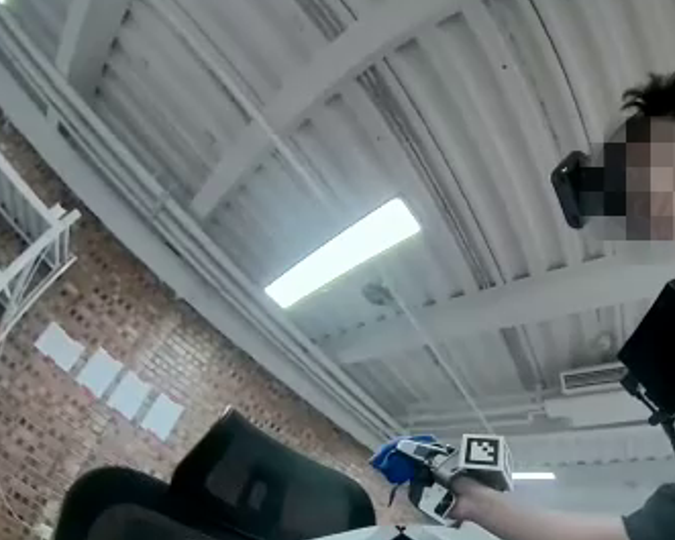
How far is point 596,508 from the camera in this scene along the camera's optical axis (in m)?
2.07

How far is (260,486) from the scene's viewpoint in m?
0.34

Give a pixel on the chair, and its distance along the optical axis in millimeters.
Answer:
(239, 483), 318 millimeters

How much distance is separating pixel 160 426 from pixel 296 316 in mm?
1599

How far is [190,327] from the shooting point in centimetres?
249.6

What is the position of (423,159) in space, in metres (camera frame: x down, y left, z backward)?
(-0.657, -0.474, -1.797)

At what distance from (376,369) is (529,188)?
223.5cm

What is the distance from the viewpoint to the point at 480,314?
1.96 meters

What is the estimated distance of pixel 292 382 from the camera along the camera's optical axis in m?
2.87

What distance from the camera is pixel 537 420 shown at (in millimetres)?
2438

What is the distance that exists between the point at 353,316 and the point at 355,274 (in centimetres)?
49.5

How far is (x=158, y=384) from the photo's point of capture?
2.12 metres

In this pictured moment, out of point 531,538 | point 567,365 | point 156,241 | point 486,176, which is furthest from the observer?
point 156,241

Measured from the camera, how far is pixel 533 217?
166.4 centimetres

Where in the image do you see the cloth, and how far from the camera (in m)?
[398, 463], 0.442 m

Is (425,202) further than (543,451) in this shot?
No

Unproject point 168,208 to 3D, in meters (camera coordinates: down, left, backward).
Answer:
(-0.498, 1.244, -2.288)

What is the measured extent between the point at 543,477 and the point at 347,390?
230.6cm

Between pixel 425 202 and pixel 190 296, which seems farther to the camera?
pixel 190 296
